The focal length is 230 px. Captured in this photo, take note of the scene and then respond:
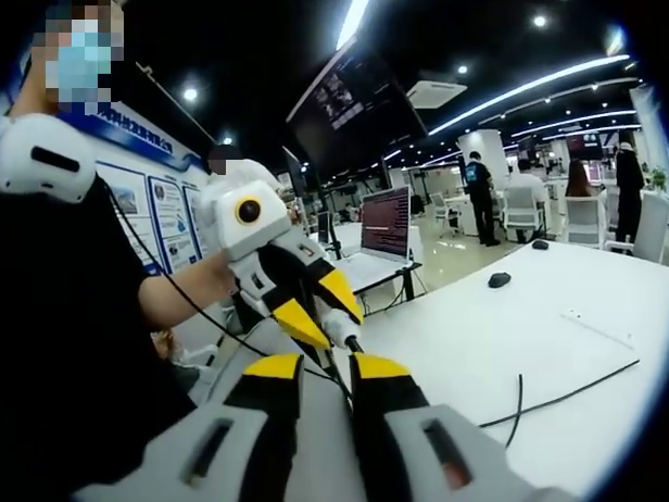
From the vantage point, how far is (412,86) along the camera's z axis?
2.494 meters

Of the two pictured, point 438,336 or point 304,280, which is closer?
point 304,280

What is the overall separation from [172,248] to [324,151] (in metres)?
1.878

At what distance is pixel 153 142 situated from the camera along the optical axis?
5.507 ft

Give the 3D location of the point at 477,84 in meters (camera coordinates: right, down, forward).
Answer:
(2.499, -2.901, 2.587)

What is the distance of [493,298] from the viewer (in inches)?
22.75

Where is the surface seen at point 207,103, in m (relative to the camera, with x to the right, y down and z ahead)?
(-1.620, -1.919, 2.177)

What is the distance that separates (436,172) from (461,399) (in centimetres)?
593.7

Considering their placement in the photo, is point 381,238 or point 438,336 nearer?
point 438,336

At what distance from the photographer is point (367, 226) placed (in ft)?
3.030

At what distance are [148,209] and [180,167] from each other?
38.73 inches

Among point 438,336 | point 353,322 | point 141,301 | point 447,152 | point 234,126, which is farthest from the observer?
point 447,152

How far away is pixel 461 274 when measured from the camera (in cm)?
244.2

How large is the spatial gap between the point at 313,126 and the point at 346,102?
241 mm

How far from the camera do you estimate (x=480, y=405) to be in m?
0.268

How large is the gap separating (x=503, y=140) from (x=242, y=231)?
689.2cm

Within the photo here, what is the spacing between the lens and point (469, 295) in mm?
656

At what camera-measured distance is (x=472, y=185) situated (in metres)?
2.922

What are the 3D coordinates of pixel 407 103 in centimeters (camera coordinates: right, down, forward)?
(19.8, -39.5, 50.0)

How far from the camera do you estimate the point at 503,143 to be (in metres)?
4.392

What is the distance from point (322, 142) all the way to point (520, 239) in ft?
10.085

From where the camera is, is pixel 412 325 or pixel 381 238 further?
pixel 381 238

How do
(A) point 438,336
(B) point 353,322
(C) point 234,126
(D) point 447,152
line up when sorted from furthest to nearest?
(D) point 447,152
(C) point 234,126
(A) point 438,336
(B) point 353,322
